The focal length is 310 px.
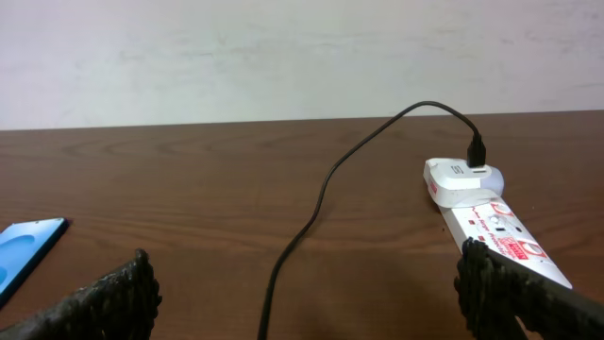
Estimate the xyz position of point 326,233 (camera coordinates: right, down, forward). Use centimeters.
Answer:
(3.0, 7.3, 34.5)

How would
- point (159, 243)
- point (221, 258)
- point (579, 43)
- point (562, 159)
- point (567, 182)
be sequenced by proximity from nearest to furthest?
point (221, 258)
point (159, 243)
point (567, 182)
point (562, 159)
point (579, 43)

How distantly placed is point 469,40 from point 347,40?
209mm

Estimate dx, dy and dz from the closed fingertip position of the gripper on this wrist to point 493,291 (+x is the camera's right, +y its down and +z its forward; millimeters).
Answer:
(49, -4, -19)

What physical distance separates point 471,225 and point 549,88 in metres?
0.430

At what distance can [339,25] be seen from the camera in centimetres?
53.2

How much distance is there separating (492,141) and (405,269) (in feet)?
1.059

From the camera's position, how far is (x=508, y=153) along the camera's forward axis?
460 millimetres

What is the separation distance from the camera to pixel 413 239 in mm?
328

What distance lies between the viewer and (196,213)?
0.393 m

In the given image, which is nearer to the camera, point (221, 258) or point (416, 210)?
point (221, 258)

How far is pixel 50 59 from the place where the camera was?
0.611m

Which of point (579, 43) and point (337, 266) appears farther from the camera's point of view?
point (579, 43)

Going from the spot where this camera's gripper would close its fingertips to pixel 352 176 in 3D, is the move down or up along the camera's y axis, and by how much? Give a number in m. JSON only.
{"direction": "up", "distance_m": 0.024}

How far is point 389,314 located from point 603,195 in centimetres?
31.9

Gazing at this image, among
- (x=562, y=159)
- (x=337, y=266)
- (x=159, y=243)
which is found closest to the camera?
(x=337, y=266)

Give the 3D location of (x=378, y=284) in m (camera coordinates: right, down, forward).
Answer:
(0.074, 0.108, 0.284)

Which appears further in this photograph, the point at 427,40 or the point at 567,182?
the point at 427,40

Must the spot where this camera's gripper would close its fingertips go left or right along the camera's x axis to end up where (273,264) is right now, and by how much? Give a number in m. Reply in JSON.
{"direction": "left", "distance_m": 0.026}

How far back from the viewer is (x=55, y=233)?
0.368m

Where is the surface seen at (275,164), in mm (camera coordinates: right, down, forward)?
(-38, -6, 482)

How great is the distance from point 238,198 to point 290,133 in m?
0.202

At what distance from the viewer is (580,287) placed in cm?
26.5

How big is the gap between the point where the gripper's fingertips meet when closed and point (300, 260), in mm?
229

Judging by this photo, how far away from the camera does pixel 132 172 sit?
49.6 centimetres

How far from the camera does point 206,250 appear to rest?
1.109 ft

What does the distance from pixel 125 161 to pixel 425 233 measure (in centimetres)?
49.0
